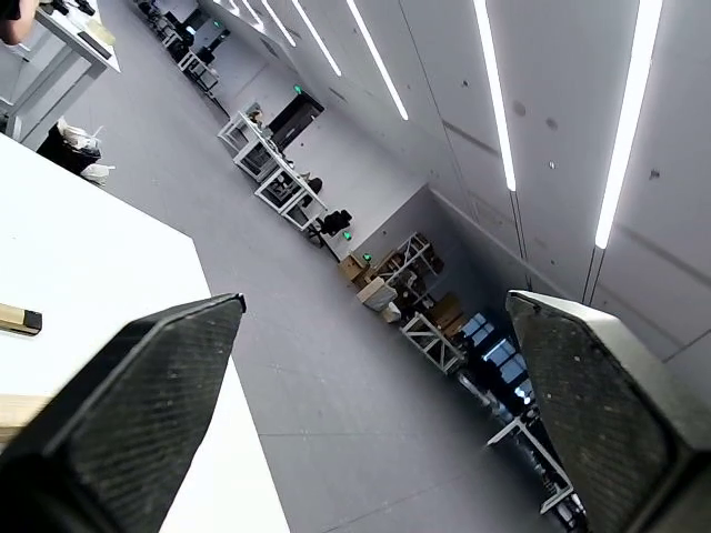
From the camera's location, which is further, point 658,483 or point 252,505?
point 252,505

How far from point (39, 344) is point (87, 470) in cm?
43.6

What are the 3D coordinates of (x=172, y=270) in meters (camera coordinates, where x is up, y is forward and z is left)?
(0.025, 0.666, 0.385)

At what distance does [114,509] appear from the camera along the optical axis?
5.3 centimetres

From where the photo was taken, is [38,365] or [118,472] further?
[38,365]

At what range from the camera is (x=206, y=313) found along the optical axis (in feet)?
0.258

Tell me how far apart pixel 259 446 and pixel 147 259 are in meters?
0.402

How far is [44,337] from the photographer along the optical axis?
0.365 m

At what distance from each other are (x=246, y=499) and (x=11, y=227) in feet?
1.527

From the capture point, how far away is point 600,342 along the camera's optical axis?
0.062 meters

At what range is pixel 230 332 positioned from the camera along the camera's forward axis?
3.53 inches

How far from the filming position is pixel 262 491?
1.444 feet

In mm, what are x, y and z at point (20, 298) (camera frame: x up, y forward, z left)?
(-17, 375, 390)

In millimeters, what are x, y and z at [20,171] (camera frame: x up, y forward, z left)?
(178, 531, 554)

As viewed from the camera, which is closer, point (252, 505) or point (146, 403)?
point (146, 403)

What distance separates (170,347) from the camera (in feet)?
0.219

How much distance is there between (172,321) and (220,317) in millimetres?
16

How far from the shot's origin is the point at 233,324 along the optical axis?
0.092m

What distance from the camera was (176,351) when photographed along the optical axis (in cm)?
6.8

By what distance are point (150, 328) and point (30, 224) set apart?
1.955 ft
